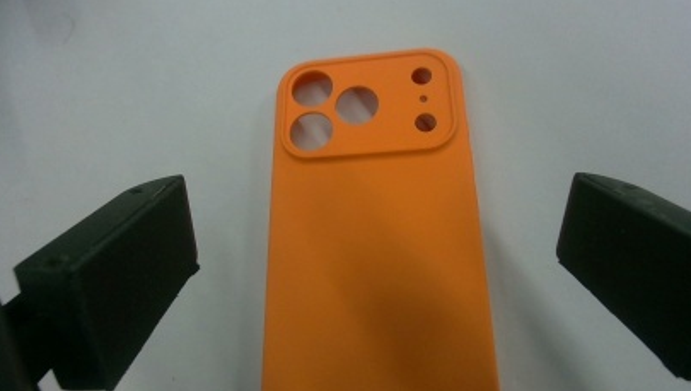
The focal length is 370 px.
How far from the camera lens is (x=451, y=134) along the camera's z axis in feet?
0.434

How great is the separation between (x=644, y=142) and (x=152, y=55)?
0.720 feet

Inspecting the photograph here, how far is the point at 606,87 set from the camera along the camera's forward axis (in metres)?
0.143

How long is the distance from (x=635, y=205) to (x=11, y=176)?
241 millimetres

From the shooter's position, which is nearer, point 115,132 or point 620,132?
point 620,132

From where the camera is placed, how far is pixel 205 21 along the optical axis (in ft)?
0.616

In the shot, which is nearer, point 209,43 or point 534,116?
point 534,116

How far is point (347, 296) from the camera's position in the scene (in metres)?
0.123

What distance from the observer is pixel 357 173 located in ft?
0.446

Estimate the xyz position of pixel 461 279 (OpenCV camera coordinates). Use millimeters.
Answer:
(37, 27, 119)

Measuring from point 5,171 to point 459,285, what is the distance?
0.213 m

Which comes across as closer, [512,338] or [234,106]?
[512,338]

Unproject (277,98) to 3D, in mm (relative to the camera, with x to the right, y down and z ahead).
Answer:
(-28, -40, 152)

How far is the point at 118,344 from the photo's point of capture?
0.208 ft

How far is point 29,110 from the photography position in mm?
189

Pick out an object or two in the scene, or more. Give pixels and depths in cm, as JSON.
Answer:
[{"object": "orange phone case", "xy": [376, 272], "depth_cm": 12.4}]

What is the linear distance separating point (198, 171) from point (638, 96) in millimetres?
179

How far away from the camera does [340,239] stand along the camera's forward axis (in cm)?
12.9
